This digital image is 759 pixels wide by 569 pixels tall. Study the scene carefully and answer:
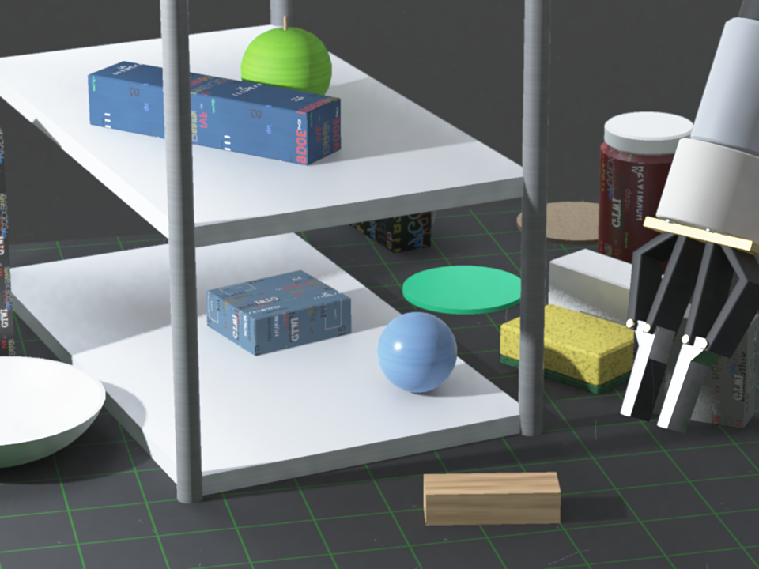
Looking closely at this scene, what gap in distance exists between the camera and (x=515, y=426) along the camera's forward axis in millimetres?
1834

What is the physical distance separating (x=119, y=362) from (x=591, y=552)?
0.430 metres

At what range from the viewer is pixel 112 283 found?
2078 mm

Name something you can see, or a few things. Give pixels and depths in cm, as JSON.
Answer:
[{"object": "box", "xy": [220, 113], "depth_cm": 181.9}, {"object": "sponge", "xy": [577, 349], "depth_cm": 190.2}]

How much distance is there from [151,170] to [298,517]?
260 mm

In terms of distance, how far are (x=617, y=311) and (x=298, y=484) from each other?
0.333 meters

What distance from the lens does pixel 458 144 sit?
72.38 inches

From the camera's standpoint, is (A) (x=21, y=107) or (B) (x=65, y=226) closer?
(A) (x=21, y=107)

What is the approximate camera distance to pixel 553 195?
4217 mm

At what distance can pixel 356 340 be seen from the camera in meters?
1.963

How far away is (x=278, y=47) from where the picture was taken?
73.82 inches

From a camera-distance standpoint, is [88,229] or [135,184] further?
[88,229]

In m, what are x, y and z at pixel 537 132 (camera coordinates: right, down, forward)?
(0.105, -0.101, 1.755)

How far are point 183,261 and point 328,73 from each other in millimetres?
273

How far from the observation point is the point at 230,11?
208.95 inches

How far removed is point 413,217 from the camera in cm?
217.9

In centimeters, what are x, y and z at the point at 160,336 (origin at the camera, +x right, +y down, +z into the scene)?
(-16.4, 3.9, 197.2)
